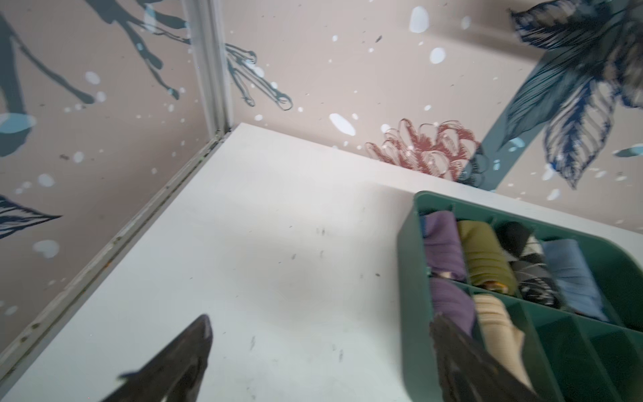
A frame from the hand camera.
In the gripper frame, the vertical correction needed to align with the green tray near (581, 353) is 0.157 m down.
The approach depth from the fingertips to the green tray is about 0.079 m.
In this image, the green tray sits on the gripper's right.
